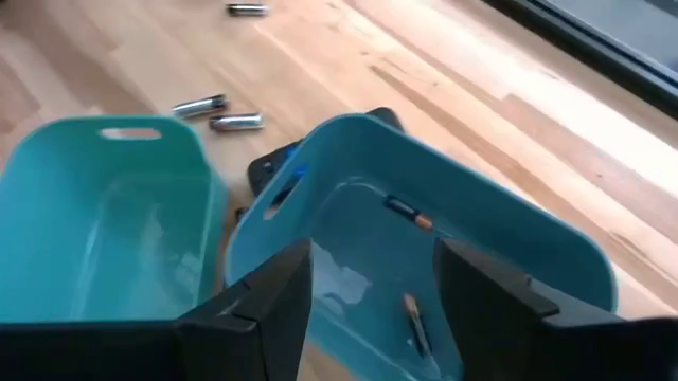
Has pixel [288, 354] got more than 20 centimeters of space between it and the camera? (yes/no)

No.

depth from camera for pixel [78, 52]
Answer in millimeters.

Roughly 380 millimeters.

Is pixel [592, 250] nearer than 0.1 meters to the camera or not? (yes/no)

No.

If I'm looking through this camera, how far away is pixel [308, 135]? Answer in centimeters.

Approximately 22.6 centimeters.

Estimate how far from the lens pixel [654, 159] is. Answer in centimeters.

Approximately 29.0 centimeters.

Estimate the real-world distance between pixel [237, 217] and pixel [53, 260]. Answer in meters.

The distance is about 0.141 meters.

